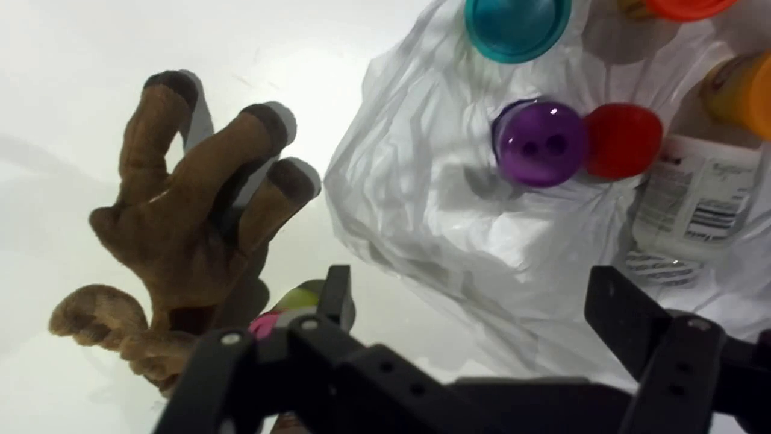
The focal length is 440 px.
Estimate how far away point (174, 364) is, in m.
0.273
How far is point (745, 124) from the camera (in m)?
0.228
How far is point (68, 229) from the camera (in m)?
0.342
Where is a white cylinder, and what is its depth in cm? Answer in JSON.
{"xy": [694, 207], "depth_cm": 24.2}
